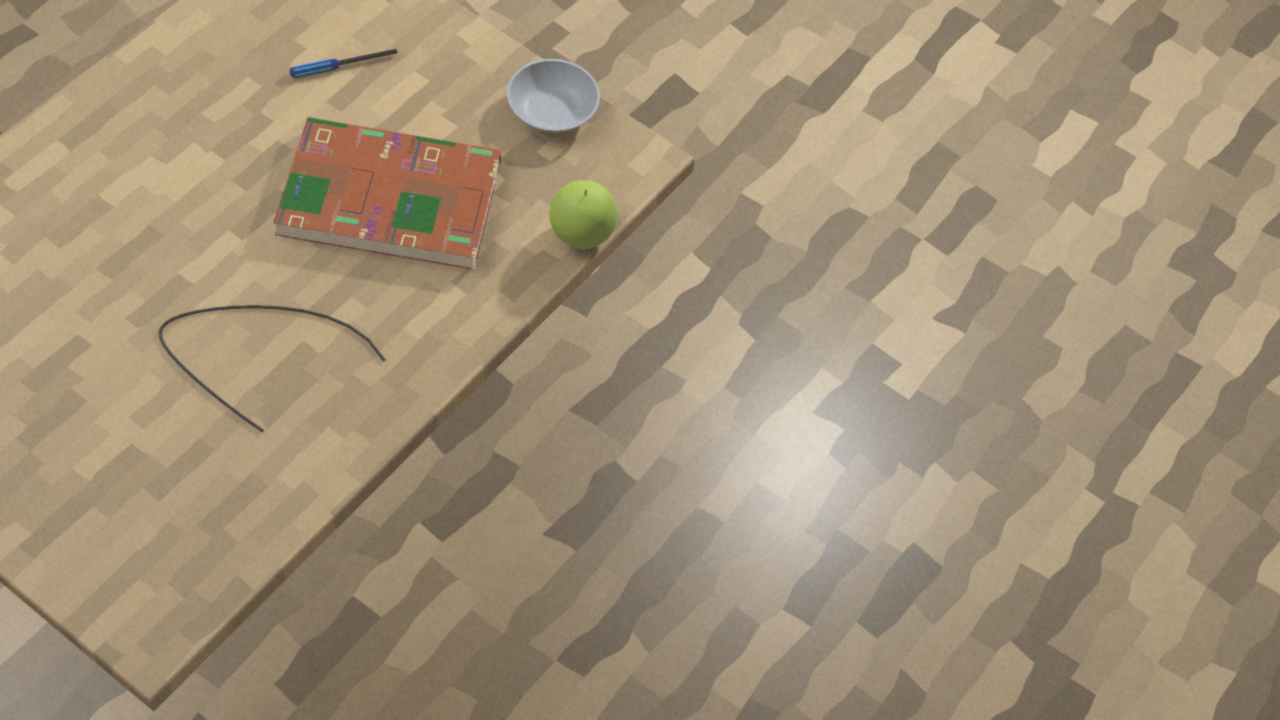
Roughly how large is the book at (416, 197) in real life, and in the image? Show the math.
True size ≈ 23.6 cm
Edges: (288, 175), (488, 210)
Size in the image = √((488 - 288)² + (210 - 175)²) = 203 px
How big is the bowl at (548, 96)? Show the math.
True size ≈ 11.2 cm
Edges: (507, 96), (599, 96)
Size in the image = 599 - 507 = 92 px
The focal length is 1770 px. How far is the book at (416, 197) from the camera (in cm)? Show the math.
Distance from the camera = focal length · true size / size in the image = 1770 · 23.6 / 203 = 205.8 cm
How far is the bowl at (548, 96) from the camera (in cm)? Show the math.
Distance from the camera = focal length · true size / size in the image = 1770 · 11.2 / 92 = 215.5 cm
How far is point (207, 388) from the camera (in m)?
1.92
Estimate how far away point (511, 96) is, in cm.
215.1
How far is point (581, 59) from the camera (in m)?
3.33
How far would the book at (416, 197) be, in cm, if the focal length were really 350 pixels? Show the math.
Distance from the camera = focal length · true size / size in the image = 350 · 23.6 / 203 = 40.7 cm
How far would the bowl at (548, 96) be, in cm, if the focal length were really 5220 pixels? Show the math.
Distance from the camera = focal length · true size / size in the image = 5220 · 11.2 / 92 = 635.5 cm
